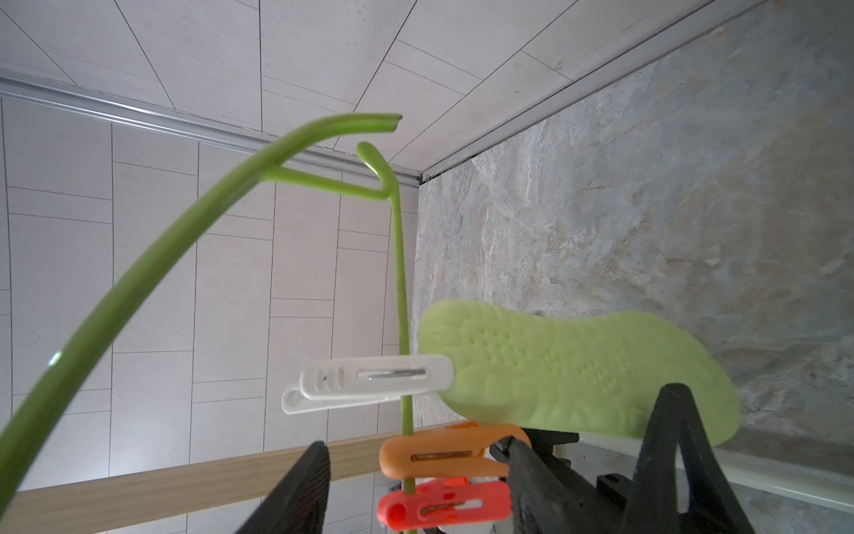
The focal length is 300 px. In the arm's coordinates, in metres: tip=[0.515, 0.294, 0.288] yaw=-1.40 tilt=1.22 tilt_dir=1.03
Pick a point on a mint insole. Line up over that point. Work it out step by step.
Mint insole: at (570, 375)
Where the gripper would land: (756, 400)
Error right in the image ≈ -0.005 m
Error up in the image ≈ 0.020 m
Image right, in the arm's axes = (cos(yaw), sin(yaw)) = (cos(-1.40), sin(-1.40)) = (0.170, -0.985)
Image up, in the arm's axes = (-sin(yaw), cos(yaw)) = (0.985, 0.170)
Move = error right × image right + error up × image up = -0.005 × (0.170, -0.985) + 0.020 × (0.985, 0.170) = (0.019, 0.008) m
Goal = tip + move = (0.515, 0.294) + (0.019, 0.008) = (0.534, 0.302) m
Length of the move = √(0.019² + 0.008²) = 0.021 m
Lined up before the move (within 0.02 m)? 0.021 ≥ 0.02, so no
